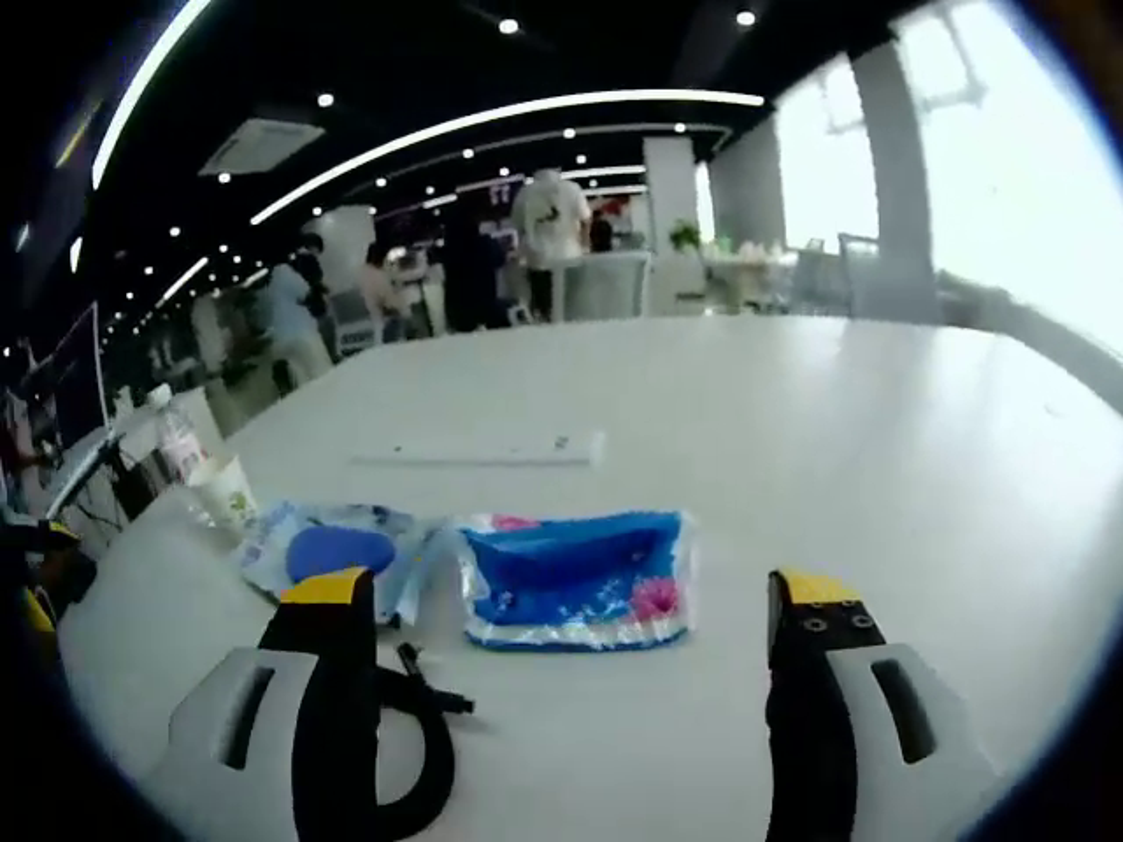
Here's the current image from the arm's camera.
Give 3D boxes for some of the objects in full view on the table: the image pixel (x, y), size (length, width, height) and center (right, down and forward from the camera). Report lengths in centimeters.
blue tissue pack: [622, 581]; [13.5, 6.0, 4.2]; [0.8, 9.4, 19.7] cm

